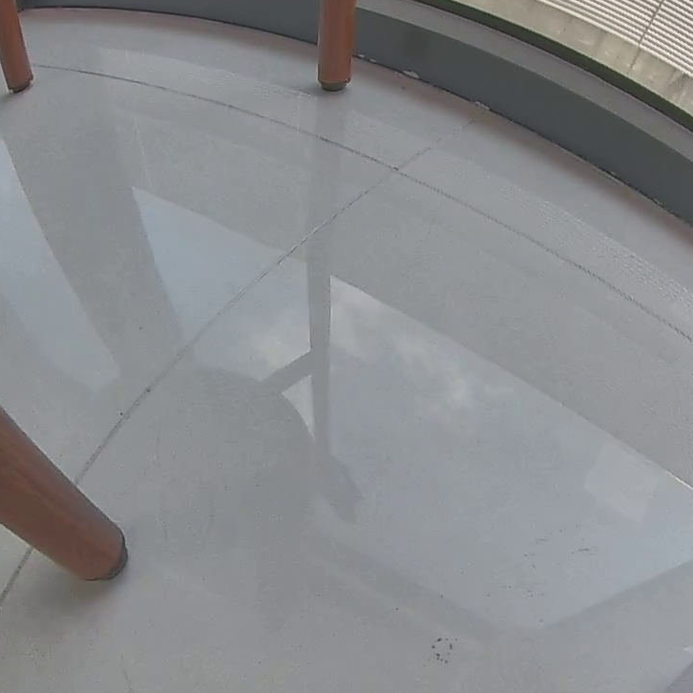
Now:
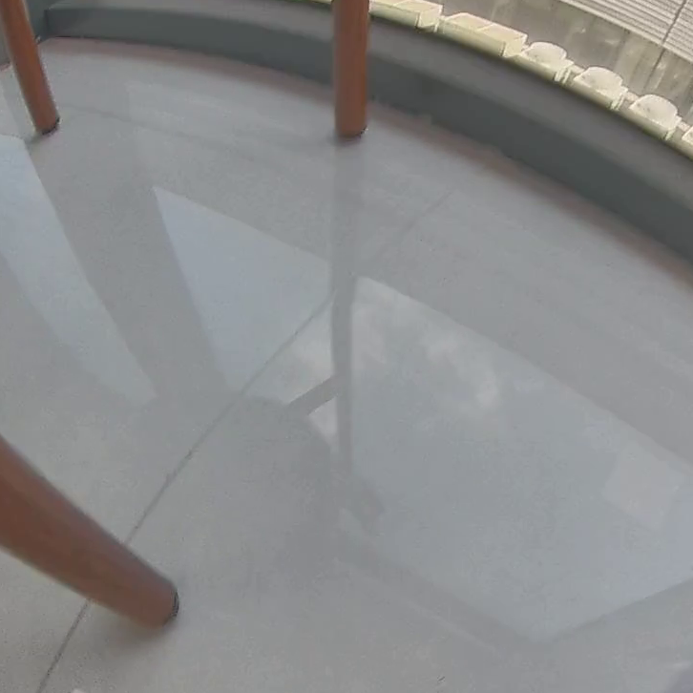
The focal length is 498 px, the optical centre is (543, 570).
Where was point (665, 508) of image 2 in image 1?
[667, 463]
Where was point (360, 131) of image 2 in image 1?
[343, 83]
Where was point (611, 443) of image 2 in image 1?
[608, 393]
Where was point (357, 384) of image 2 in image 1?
[331, 327]
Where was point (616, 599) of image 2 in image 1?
[617, 559]
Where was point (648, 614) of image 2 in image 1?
[653, 575]
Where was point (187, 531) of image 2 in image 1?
[138, 480]
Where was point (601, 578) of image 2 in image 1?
[601, 535]
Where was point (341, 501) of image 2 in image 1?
[310, 447]
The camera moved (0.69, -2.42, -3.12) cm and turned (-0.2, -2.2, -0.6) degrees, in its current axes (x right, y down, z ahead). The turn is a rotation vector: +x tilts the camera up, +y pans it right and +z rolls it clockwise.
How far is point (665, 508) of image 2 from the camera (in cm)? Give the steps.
In image 1: (667, 463)
Lens distortion: small
With the camera's turn undone = (667, 463) rotated by (0.2, 2.2, 0.6) degrees = (689, 461)
Disparity in y = 461 - 508 = -47 px
Pixels from centre = 461 - 570 = -109 px
Depth = (focal length * move down - pixels from centre * move ahead) / disparity = (498 * (-2.42) - (-109) * (-3.12)) / (-47) = (-1205.16 - 340.08) / (-47) = -1545.24 / (-47) = 32.9 cm
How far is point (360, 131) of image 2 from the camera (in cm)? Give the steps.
In image 1: (343, 83)
Lens distortion: too large to triangulate
Estimated depth: about 32.1 cm
